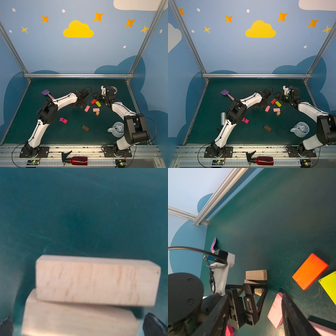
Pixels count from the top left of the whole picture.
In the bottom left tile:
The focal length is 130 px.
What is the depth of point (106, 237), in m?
0.09
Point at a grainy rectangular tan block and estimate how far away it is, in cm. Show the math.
Position in the image: (71, 327)
Edge pixels: (24, 311), (136, 335)
Size in pixels = sqrt((136 - 24)^2 + (335 - 311)^2) = 115 px
Physical size ≈ 7.3 cm
Depth = focal length * physical size / size in pixels = 130 * 7.3 / 115 = 8.3 cm
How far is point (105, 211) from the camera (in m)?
0.09
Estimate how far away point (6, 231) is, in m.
0.09
